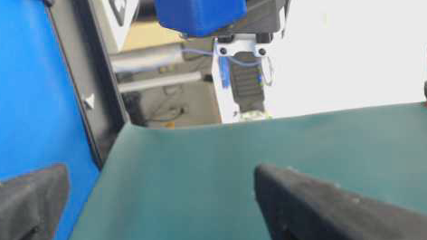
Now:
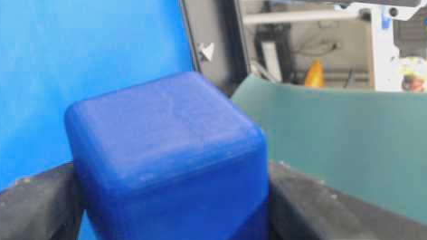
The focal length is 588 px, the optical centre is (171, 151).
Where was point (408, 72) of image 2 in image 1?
hidden
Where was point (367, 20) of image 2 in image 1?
[209, 80]
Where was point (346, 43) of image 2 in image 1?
[191, 106]
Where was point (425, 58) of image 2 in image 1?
[263, 110]
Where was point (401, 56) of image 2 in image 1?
[241, 111]
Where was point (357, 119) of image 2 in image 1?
[228, 146]
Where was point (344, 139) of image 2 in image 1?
[220, 164]
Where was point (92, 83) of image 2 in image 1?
[0, 129]
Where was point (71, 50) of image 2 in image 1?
out of view
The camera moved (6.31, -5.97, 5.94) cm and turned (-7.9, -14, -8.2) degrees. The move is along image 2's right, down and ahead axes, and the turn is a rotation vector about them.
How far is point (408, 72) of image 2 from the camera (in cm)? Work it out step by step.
Match in image 1: hidden, so can't triangulate
Depth ≈ 270.8 cm
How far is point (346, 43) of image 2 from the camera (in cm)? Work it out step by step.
Match in image 1: (191, 106)
Lens distortion: small
With the camera's turn undone = (191, 106) rotated by (7.9, 14, 8.2) degrees = (354, 34)
Shift in y = 34 - 43 = -9 px, too small to triangulate
Depth ≈ 306.8 cm
